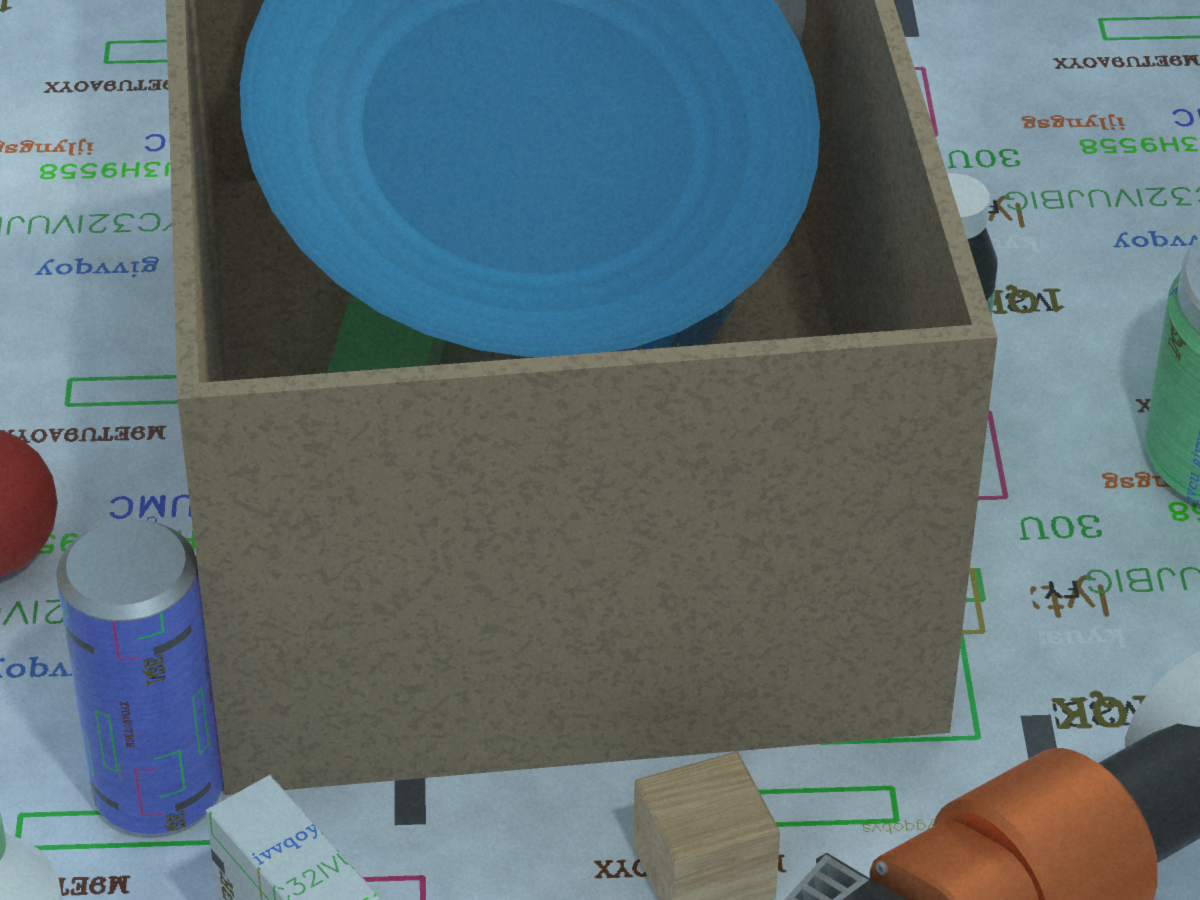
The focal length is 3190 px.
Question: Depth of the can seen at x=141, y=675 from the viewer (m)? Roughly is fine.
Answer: Somewhere near 1.2 m.

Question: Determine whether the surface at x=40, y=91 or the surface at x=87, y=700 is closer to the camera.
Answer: The surface at x=87, y=700.

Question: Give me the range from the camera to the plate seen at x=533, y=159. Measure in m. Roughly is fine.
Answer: 1.3 m, roughly.

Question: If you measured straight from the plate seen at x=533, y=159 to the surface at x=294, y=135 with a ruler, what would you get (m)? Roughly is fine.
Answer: They're about 0.1 m apart.

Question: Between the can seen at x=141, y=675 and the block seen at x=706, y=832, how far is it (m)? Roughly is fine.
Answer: My estimate is 0.2 m.

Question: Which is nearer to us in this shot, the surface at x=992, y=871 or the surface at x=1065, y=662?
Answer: That's the surface at x=992, y=871.

